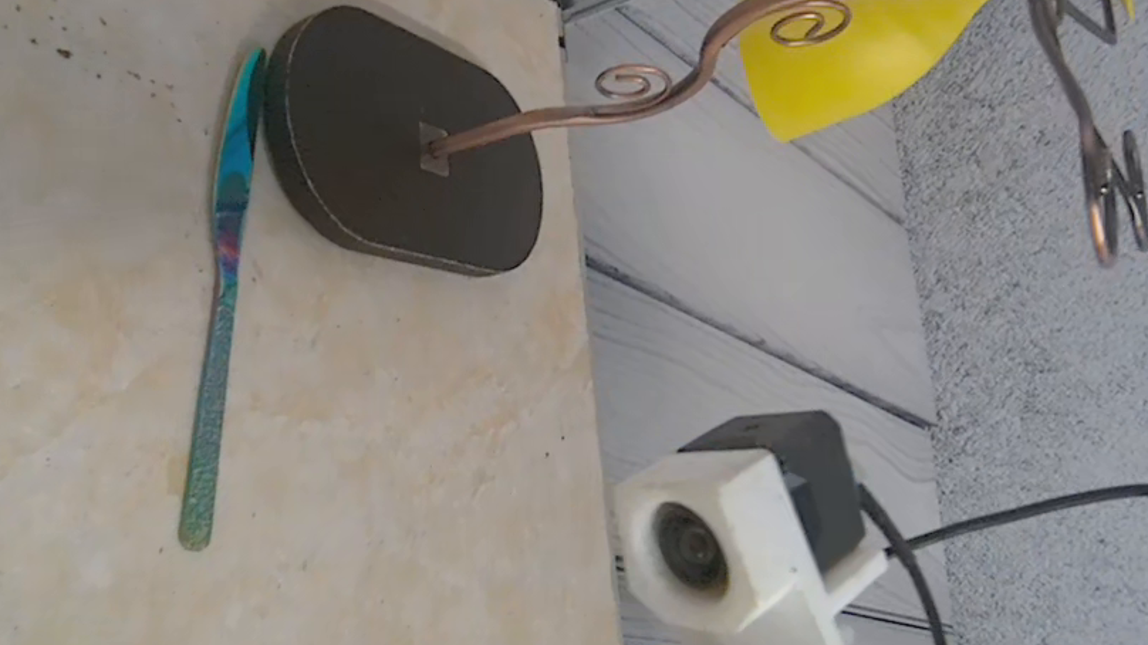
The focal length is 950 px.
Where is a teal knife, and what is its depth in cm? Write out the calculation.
Pixel: (243, 95)
Edge pixels: (191, 549), (246, 58)
Apparent size = sqrt((246 - 191)**2 + (549 - 58)**2) = 494 px
Real size ~ 21.6 cm
Depth = focal length * real size / apparent size = 950 * 21.6 / 494 = 41.5 cm
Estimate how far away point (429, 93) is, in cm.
53.9
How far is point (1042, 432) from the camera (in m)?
0.597
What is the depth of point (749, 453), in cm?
17.6
